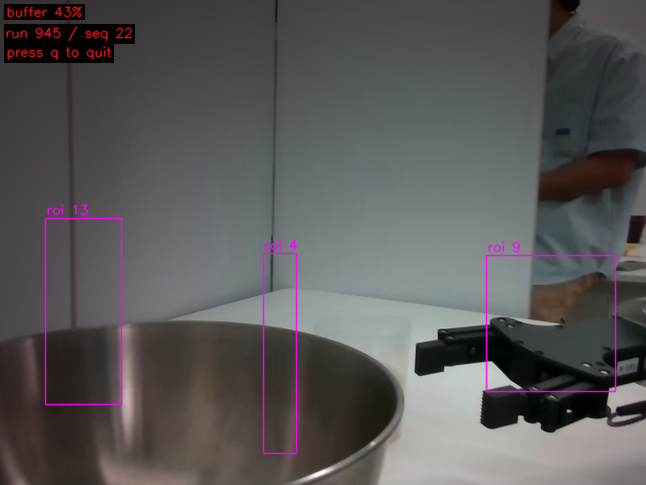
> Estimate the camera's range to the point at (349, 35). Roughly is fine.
89 centimetres
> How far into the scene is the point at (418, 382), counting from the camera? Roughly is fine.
56 centimetres
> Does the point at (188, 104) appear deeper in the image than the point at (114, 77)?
yes
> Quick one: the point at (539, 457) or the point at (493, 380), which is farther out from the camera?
the point at (493, 380)
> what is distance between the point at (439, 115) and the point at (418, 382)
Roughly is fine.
43 centimetres
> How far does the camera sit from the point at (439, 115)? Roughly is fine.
86 centimetres
